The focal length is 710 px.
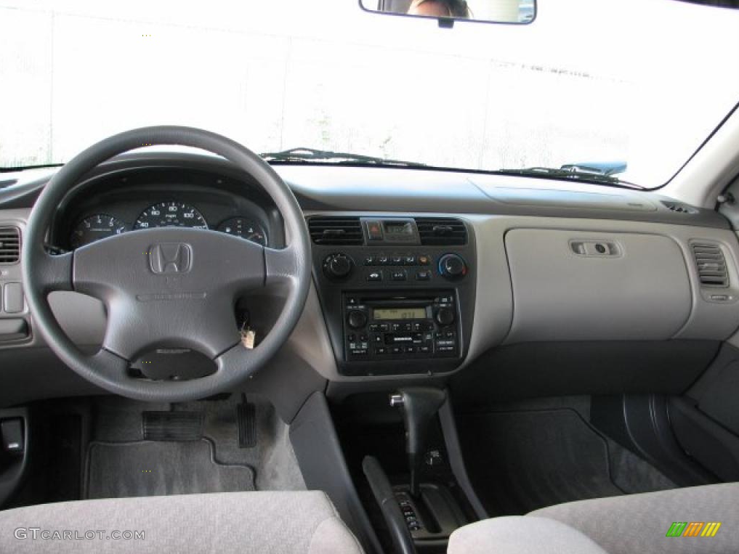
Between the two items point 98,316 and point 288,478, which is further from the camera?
point 288,478

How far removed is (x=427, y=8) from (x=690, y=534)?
60.5 inches

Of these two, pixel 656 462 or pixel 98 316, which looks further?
pixel 656 462

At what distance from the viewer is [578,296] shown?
7.54ft

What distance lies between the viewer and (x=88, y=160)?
163 cm

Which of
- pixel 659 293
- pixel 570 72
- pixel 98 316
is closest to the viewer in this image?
pixel 98 316

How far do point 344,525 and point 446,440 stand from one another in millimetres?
967

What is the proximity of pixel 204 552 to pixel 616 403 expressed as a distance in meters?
2.11

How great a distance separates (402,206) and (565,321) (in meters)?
0.65

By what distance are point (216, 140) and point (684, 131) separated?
1.96 metres

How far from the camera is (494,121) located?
2.75 m

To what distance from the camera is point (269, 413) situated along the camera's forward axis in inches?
105

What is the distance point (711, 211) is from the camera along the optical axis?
107 inches

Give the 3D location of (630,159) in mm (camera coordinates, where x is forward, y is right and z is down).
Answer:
(2999, 1101, -497)

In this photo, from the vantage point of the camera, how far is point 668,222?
101 inches

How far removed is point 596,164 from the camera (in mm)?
2899

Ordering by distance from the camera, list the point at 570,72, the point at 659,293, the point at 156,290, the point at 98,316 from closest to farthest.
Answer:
the point at 156,290 < the point at 98,316 < the point at 659,293 < the point at 570,72

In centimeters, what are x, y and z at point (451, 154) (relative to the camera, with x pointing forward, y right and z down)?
(273, 32, -47)

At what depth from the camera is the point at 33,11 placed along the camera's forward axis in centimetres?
221

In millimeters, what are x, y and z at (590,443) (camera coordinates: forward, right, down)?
(2957, 919, 693)

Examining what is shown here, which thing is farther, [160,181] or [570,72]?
[570,72]

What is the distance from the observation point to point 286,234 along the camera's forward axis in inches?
72.5

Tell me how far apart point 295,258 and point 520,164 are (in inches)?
55.8
